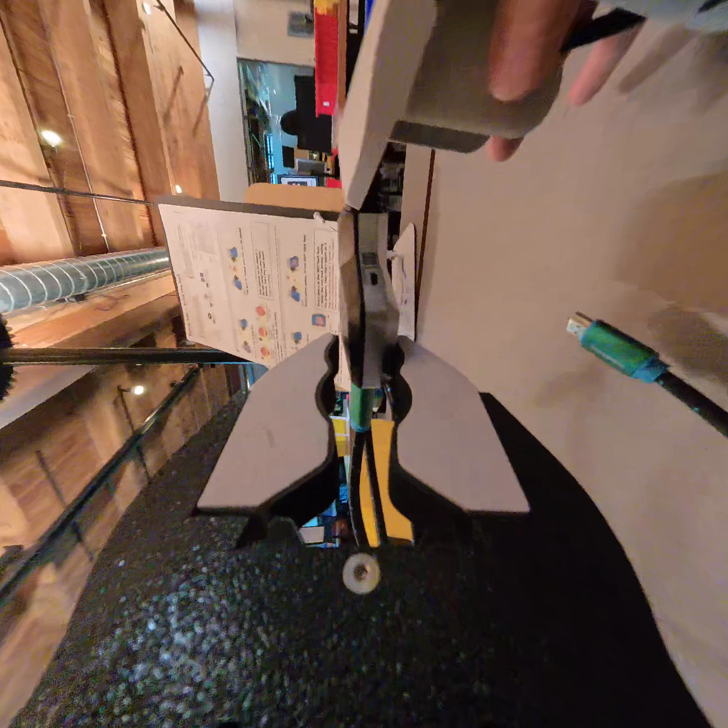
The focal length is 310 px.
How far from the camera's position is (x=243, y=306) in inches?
23.17

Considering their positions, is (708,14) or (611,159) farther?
(611,159)

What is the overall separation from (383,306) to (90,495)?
3.900 m

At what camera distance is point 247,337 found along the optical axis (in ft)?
2.028

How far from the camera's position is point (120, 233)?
12.243 ft

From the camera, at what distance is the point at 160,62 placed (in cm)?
466.4

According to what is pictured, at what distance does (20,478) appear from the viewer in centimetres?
262.5

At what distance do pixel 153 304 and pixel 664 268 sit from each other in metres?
4.447

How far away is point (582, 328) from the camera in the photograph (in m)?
0.149

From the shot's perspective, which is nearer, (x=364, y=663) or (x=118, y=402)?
(x=364, y=663)

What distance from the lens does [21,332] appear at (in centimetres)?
208.5

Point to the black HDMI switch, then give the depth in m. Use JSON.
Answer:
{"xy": [372, 299], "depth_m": 0.105}

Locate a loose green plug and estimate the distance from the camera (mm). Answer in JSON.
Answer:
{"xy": [614, 350], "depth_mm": 131}

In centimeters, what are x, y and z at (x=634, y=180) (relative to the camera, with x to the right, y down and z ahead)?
(14.0, -9.5, 15.9)

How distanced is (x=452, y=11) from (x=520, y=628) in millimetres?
137

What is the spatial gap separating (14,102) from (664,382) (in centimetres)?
396.3

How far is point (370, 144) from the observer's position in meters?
0.096

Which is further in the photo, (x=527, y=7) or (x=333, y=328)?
(x=333, y=328)

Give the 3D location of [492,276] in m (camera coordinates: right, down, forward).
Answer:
(0.122, -0.083, 0.290)
